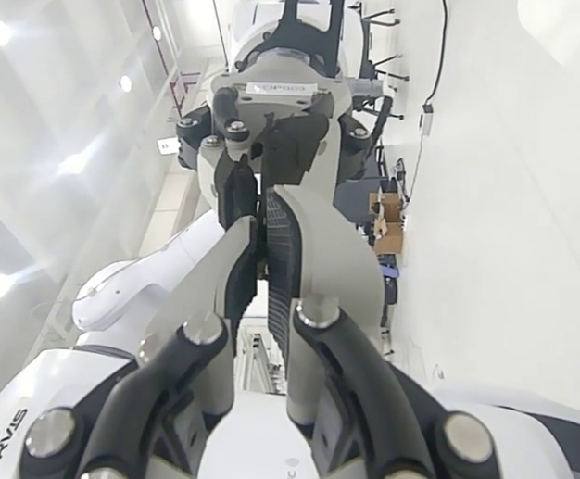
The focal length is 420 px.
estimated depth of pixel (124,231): 20.9 feet
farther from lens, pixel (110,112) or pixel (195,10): pixel (195,10)
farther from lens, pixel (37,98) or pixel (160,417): pixel (37,98)
